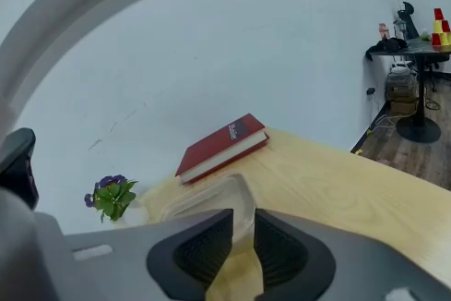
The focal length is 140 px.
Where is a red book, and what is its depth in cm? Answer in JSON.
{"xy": [241, 137], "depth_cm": 32.0}
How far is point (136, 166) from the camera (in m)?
0.40
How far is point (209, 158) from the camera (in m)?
0.31
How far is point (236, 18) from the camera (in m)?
0.41
